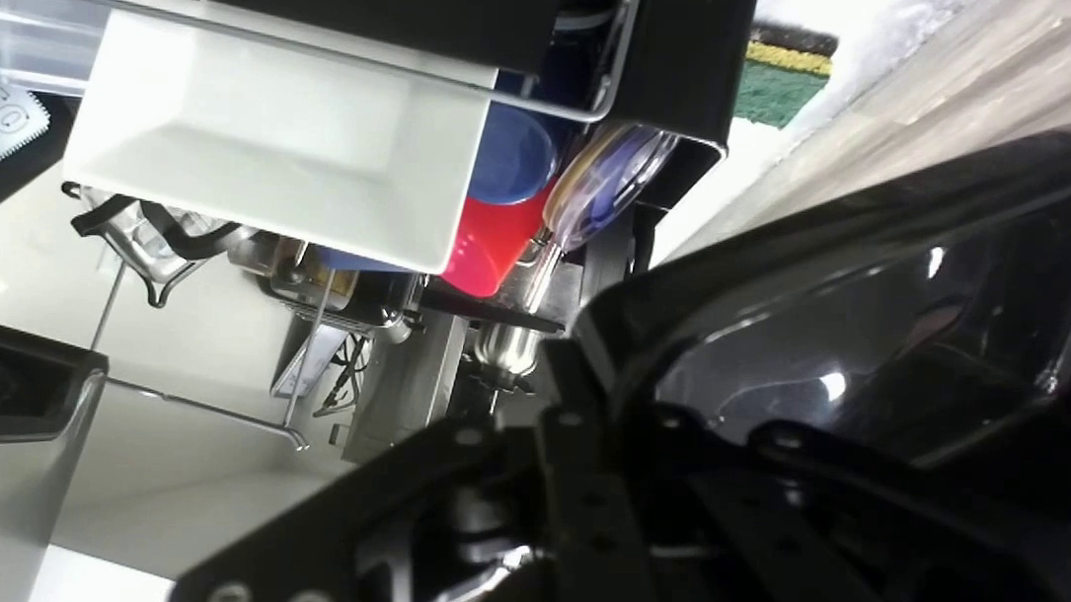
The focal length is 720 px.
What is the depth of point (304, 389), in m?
1.717
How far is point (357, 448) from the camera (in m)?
1.853
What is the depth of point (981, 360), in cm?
18.3
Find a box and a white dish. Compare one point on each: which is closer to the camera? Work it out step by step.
Box: at (865, 336), depth ≈ 17.6 cm
White dish: at (282, 129), depth ≈ 34.0 cm
Compare the depths: 17.6 < 34.0
Closer to the camera: box
